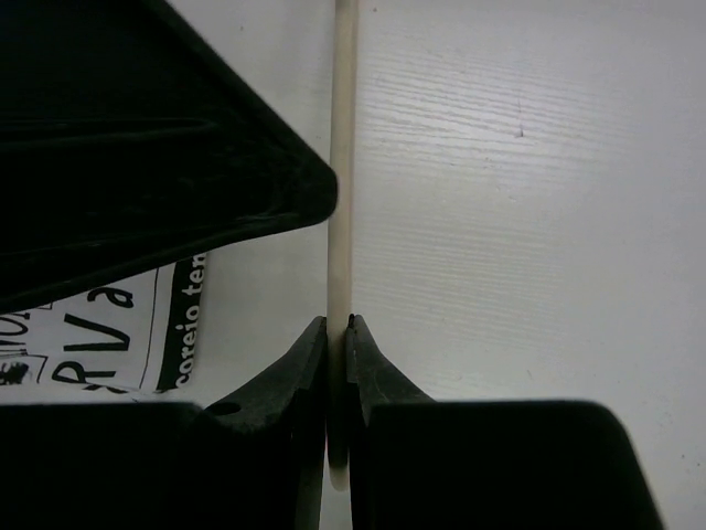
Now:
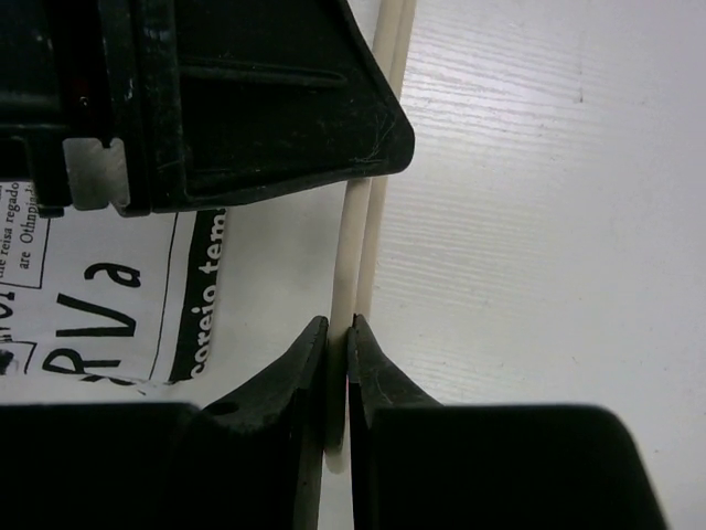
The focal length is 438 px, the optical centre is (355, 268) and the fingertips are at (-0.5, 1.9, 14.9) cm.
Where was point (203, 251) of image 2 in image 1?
[186, 275]
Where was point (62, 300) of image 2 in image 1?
[69, 320]
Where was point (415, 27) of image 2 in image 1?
[365, 77]
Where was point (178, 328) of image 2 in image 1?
[164, 343]
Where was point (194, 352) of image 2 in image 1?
[178, 364]
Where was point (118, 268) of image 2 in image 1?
[115, 292]
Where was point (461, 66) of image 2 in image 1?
[411, 110]
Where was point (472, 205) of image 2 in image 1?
[426, 231]
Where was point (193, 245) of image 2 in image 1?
[177, 270]
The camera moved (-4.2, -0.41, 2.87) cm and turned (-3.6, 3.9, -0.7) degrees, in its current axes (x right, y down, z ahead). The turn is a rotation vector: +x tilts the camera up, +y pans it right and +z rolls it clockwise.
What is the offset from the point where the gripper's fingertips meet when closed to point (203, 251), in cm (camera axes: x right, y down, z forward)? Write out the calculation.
In image 1: (186, 275)
Lens distortion: small
Corrected for the turn = (186, 275) rotated by (3.6, -3.9, 0.7) degrees = (151, 245)
Parallax in x = 151 − 203 = -52 px
Pixels from centre = 151 − 355 = -204 px
Depth = (focal length × move right − pixels from centre × move ahead) ÷ parallax = (438 × (-4.2) − (-204) × 2.87) ÷ (-52) = (-1839.6 − (-585.48)) ÷ (-52) = -1254.12 ÷ (-52) = 24.1 cm
Right of the camera = (x − centre x) × depth ÷ focal length = (203 − 355) × 24.1 ÷ 438 = -8.4 cm
Down from the camera = (y − centre y) × depth ÷ focal length = (251 − 268) × 24.1 ÷ 438 = -0.9 cm
Offset = (right, down, depth) − fingertips = (-8.4, -0.9, 24.1) − (-0.5, 1.9, 14.9) = (-7.9, -2.8, 9.2) cm
Between the fingers? no
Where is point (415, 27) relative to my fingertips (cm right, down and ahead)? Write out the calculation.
In image 1: (365, 77)
Lens distortion: small
Corrected for the turn = (365, 77) rotated by (3.6, -3.9, 0.7) degrees = (338, 43)
Parallax in x = 338 − 415 = -77 px
Pixels from centre = 338 − 355 = -17 px
Depth = (focal length × move right − pixels from centre × move ahead) ÷ parallax = (438 × (-4.2) − (-17) × 2.87) ÷ (-77) = (-1839.6 − (-48.79)) ÷ (-77) = -1790.81 ÷ (-77) = 23.3 cm
Right of the camera = (x − centre x) × depth ÷ focal length = (415 − 355) × 23.3 ÷ 438 = 3.2 cm
Down from the camera = (y − centre y) × depth ÷ focal length = (27 − 268) × 23.3 ÷ 438 = -12.8 cm
Offset = (right, down, depth) − fingertips = (3.2, -12.8, 23.3) − (-0.5, 1.9, 14.9) = (3.7, -14.7, 8.4) cm
Between the fingers? no
